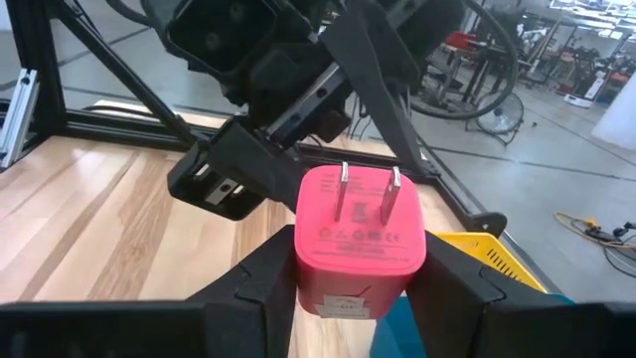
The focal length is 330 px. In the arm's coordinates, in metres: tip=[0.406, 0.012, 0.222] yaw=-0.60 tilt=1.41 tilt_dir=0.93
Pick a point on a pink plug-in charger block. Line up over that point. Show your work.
Pink plug-in charger block: pixel (360, 237)
Where the gripper would land: (350, 237)
Error right in the image ≈ -0.004 m
Error up in the image ≈ -0.019 m
Image right, in the arm's axes = (cos(yaw), sin(yaw)) = (cos(-0.60), sin(-0.60)) = (0.825, -0.565)
Image up, in the arm's axes = (-sin(yaw), cos(yaw)) = (0.565, 0.825)
Move = error right × image right + error up × image up = -0.004 × (0.825, -0.565) + (-0.019) × (0.565, 0.825) = (-0.014, -0.013) m
Target = tip + move = (0.406, 0.012) + (-0.014, -0.013) = (0.392, -0.001) m
Length of the move = √((-0.014)² + (-0.013)²) = 0.019 m
Lined up to begin with (within 0.02 m)? 0.019 < 0.02, so yes
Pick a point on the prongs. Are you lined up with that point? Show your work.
Prongs: pixel (388, 200)
Where the gripper would land: (350, 237)
Error right in the image ≈ 0.001 m
Error up in the image ≈ -0.012 m (measured parallel to the ground, though from here the point appears above the landing spot)
Image right, in the arm's axes = (cos(yaw), sin(yaw)) = (cos(-0.60), sin(-0.60)) = (0.825, -0.565)
Image up, in the arm's axes = (-sin(yaw), cos(yaw)) = (0.565, 0.825)
Move = error right × image right + error up × image up = 0.001 × (0.825, -0.565) + (-0.012) × (0.565, 0.825) = (-0.006, -0.010) m
Target = tip + move = (0.406, 0.012) + (-0.006, -0.010) = (0.400, 0.002) m
Length of the move = √((-0.006)² + (-0.010)²) = 0.012 m
Lined up (within 0.02 m)? 0.012 < 0.02, so yes
